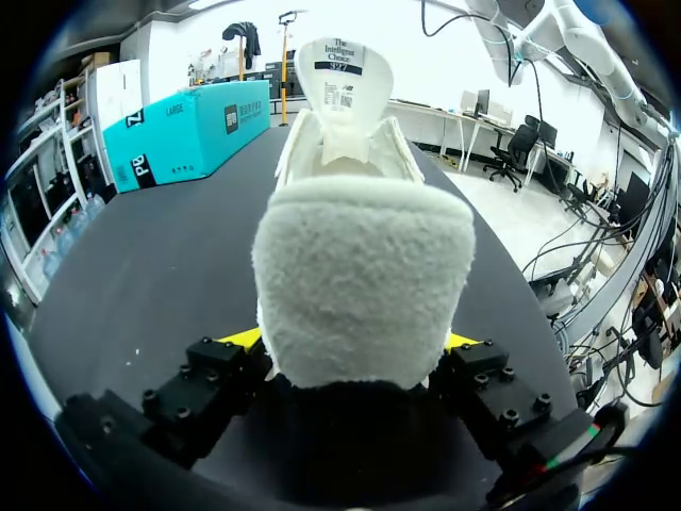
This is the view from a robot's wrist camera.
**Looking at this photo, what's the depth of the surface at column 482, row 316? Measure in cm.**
14.7 cm

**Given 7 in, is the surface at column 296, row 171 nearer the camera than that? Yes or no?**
Yes

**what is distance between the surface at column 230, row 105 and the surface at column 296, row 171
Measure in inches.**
14.8 in

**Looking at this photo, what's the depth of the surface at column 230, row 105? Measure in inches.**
12.8 in

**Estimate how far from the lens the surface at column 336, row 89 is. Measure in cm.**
12.1 cm

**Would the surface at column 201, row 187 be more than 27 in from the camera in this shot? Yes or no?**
No

